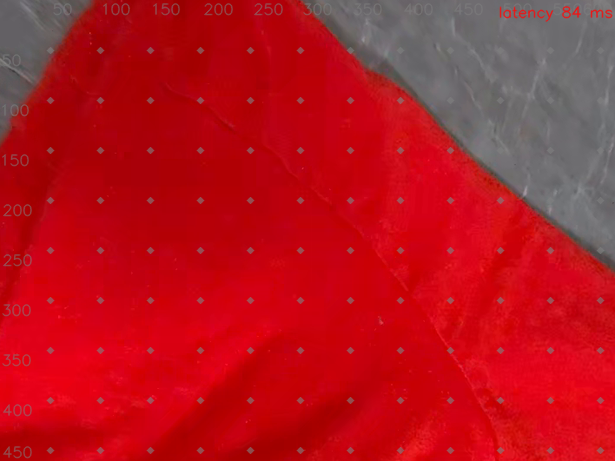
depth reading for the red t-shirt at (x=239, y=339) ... 191 mm
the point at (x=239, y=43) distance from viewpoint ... 194 mm
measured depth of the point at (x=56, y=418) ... 162 mm
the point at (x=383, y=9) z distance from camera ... 230 mm
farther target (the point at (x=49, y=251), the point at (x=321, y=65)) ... The point at (x=321, y=65)
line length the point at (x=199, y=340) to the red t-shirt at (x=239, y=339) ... 14 mm
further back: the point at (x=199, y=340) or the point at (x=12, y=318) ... The point at (x=199, y=340)
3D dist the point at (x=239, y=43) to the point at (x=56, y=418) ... 124 mm
